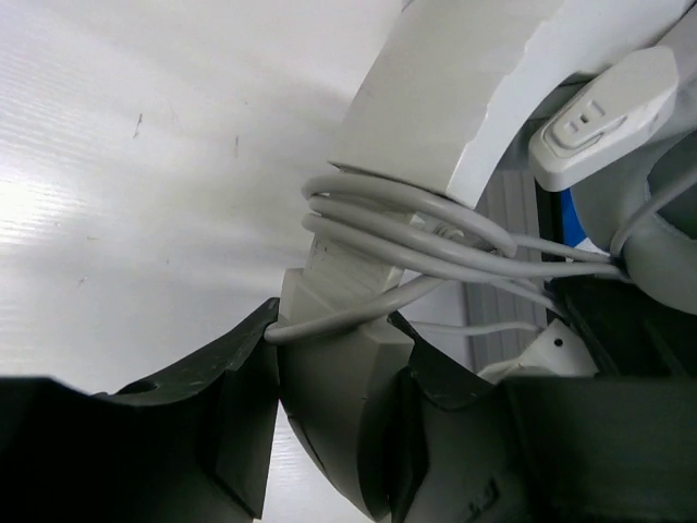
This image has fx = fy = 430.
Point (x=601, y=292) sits 18 cm from the camera.
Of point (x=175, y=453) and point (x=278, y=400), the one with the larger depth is point (x=278, y=400).
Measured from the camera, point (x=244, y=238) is 31 cm away.
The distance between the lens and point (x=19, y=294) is 24 cm.
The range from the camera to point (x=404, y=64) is 10 cm.
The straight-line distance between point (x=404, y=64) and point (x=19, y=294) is 25 cm.
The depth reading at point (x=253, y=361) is 10 cm.
